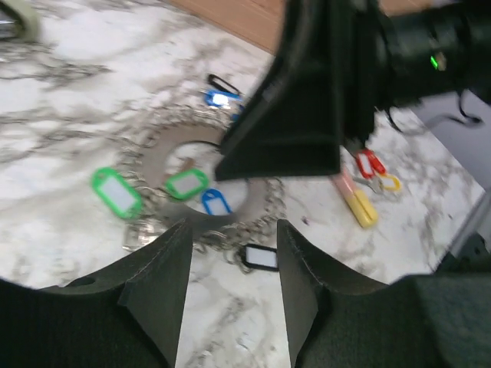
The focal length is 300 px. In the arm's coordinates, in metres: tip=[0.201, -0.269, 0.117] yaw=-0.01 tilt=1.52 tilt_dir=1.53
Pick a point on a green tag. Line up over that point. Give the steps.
Green tag: at (121, 198)
Where the gripper would land: (176, 288)
Offset right in the image ≈ -0.056 m
Offset up in the image ≈ 0.064 m
Image right, in the arm's axes = (cos(yaw), sin(yaw)) = (cos(-0.01), sin(-0.01)) = (1.000, -0.010)
Image up, in the arm's axes = (-sin(yaw), cos(yaw)) = (0.010, 1.000)
Move = offset right * image right + offset up * image up = -0.056 * (1.000, -0.010) + 0.064 * (0.010, 1.000) = (-0.055, 0.065) m
Goal = tip + move = (0.201, -0.269) + (-0.055, 0.065) = (0.146, -0.204) m
Length of the move = sqrt((-0.055)^2 + 0.065^2) = 0.085 m
Already lined up (within 0.02 m)? 0.085 >= 0.02, so no
